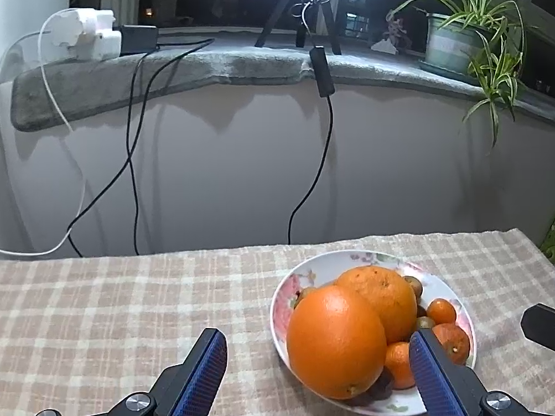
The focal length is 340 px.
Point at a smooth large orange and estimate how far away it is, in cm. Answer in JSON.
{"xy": [335, 338], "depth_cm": 19.0}
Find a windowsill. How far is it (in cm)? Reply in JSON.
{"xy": [86, 88], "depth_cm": 33.1}
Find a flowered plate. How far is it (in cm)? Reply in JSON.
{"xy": [323, 268], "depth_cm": 32.5}
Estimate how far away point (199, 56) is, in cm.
36.0
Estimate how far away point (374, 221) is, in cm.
60.7
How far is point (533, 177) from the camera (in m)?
0.65
